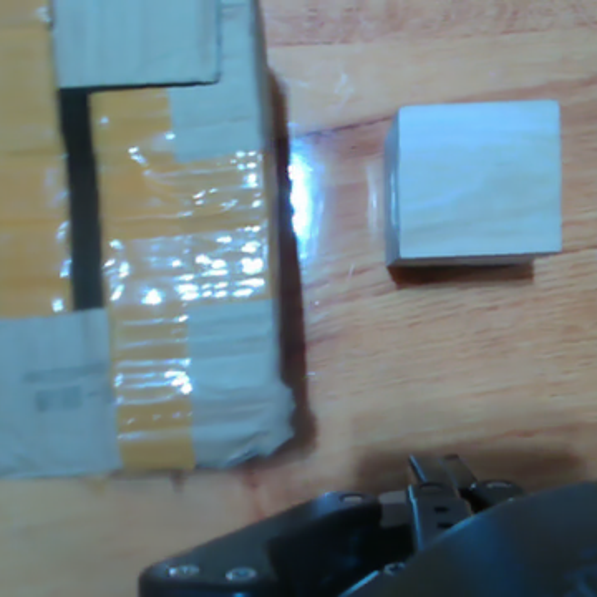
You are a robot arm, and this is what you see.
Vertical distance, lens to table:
13.4 inches
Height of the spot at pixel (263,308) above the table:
4.5 inches
